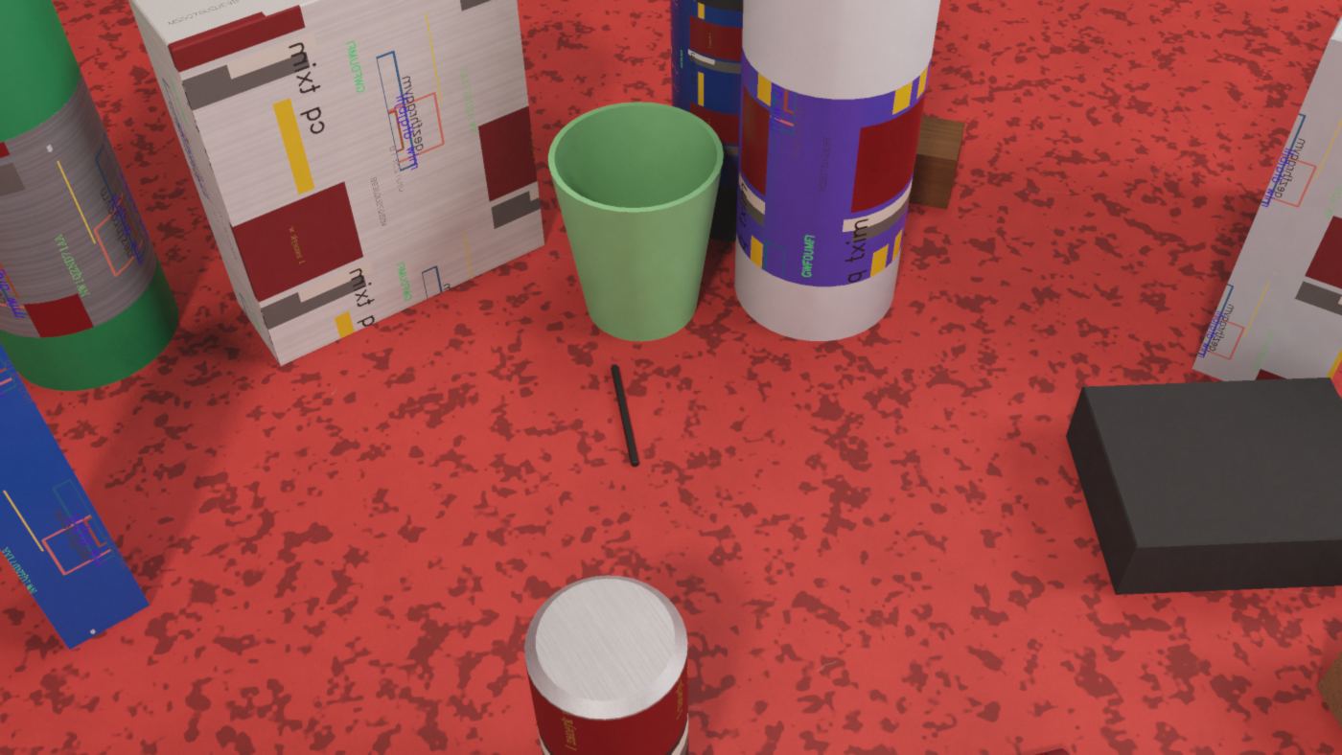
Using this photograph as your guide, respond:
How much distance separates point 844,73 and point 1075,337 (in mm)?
217

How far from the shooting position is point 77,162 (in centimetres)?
60.0

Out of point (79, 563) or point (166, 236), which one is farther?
point (166, 236)

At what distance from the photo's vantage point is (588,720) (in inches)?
16.10

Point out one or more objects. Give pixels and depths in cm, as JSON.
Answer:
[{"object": "cube", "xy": [936, 162], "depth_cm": 74.2}, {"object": "cup", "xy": [637, 245], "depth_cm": 63.2}]

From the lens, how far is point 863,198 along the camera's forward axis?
62.5 cm

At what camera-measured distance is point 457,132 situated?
659 mm

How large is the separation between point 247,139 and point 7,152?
0.101m

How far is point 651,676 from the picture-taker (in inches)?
16.25

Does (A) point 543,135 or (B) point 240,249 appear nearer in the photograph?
(B) point 240,249

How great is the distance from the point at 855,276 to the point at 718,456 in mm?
116

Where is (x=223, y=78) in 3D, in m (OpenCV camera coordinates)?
(-0.193, -0.129, 0.565)

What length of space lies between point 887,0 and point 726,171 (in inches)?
7.15

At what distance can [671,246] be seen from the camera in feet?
2.096

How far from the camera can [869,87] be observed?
57.6 cm

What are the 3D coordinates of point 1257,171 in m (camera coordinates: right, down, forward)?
(0.351, -0.123, 0.783)

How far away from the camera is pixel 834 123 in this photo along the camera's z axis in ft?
1.932
